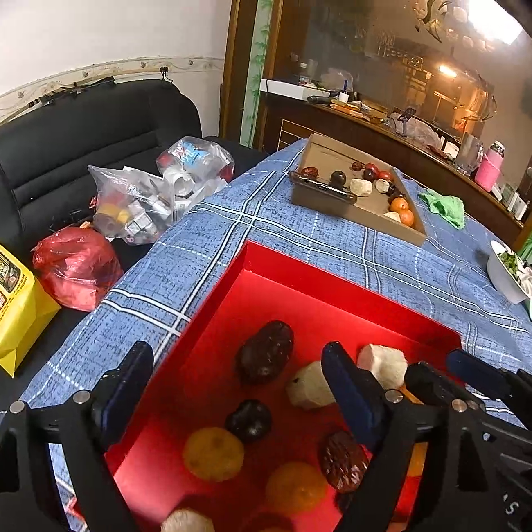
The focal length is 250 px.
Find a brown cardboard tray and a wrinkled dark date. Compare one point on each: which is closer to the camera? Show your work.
Brown cardboard tray: at (325, 154), depth ≈ 49.5 cm
Wrinkled dark date: at (262, 357), depth ≈ 15.0 cm
Depths: 15.0 < 49.5
Answer: wrinkled dark date
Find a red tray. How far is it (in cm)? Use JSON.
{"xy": [192, 394], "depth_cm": 15.0}
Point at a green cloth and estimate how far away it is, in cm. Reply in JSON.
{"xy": [448, 207], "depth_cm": 40.5}
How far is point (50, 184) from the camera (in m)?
0.632
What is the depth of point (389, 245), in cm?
28.6
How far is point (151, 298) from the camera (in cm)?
19.1
